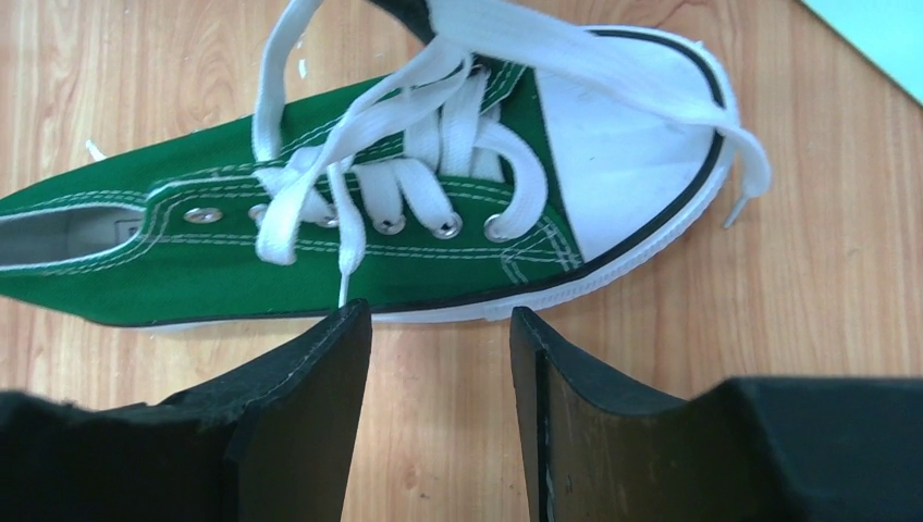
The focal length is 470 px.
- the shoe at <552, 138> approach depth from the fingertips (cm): 3.2
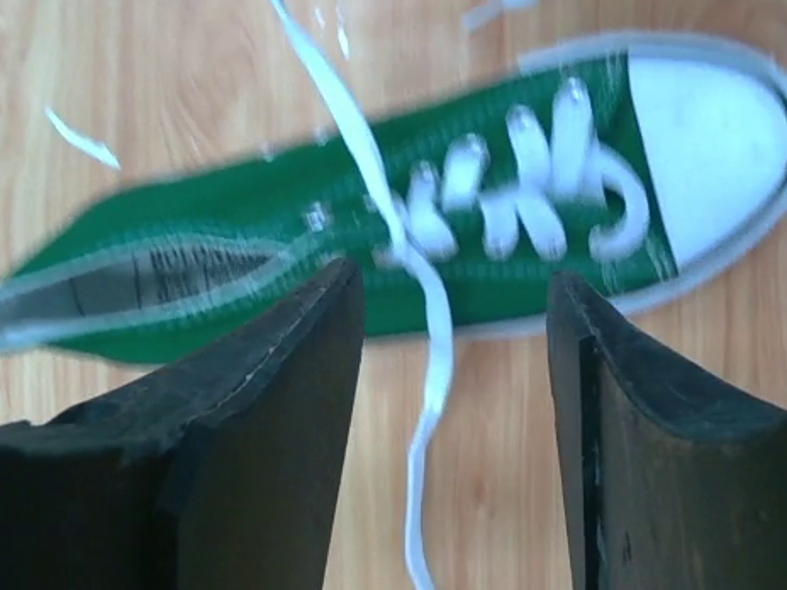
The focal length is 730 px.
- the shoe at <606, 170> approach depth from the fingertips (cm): 6.8
